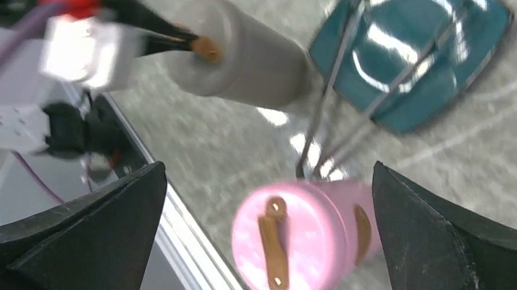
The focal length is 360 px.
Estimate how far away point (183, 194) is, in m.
0.591
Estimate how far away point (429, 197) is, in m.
0.105
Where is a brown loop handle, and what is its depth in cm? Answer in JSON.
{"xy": [275, 211], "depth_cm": 31.0}
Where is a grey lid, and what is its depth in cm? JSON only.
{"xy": [214, 18], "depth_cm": 36.1}
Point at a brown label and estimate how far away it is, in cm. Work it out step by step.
Location: (363, 223)
Opposite edges: (362, 209), (363, 258)
Apparent size = √((363 − 362)² + (258 − 209)²) = 49 px
Physical size ≈ 4.5 cm
Depth = focal length × physical size / apparent size = 360 × 4.5 / 49 = 33.1 cm
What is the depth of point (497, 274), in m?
0.062
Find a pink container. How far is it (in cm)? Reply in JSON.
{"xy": [302, 234], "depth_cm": 29.8}
